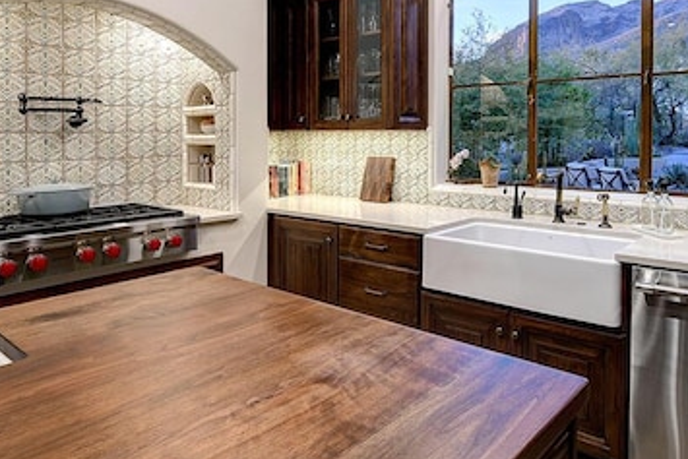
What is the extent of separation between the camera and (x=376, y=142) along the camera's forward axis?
12.5 ft

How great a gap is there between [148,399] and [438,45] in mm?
2905

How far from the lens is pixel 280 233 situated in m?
3.70

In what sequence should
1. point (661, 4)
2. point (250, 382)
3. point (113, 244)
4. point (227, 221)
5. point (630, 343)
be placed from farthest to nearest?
1. point (227, 221)
2. point (113, 244)
3. point (661, 4)
4. point (630, 343)
5. point (250, 382)

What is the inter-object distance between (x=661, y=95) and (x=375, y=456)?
2452 millimetres

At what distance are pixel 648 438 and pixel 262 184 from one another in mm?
2671

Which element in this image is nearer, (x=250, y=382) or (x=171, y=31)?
(x=250, y=382)

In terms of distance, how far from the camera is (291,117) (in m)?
4.00

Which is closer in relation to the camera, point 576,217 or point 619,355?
point 619,355

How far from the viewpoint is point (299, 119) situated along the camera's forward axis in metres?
3.95

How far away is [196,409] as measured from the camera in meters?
1.07

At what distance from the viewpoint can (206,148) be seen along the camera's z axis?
158 inches

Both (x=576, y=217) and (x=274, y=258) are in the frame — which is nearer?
(x=576, y=217)

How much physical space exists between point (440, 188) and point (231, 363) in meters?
2.42

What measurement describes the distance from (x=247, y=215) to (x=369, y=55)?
1.30 m

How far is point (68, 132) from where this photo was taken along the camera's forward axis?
141 inches

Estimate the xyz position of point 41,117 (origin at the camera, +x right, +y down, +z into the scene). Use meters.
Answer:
(-1.70, -0.67, 3.48)

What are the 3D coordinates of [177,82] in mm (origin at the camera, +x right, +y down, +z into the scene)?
(-1111, -1028, 3941)

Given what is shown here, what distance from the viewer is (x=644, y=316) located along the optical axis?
6.42ft

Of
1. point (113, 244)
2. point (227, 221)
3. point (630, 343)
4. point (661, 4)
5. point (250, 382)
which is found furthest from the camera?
point (227, 221)

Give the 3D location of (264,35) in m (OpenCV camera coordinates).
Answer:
(-0.50, -1.28, 3.63)

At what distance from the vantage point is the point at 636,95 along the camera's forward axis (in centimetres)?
258

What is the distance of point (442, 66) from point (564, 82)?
0.84 m
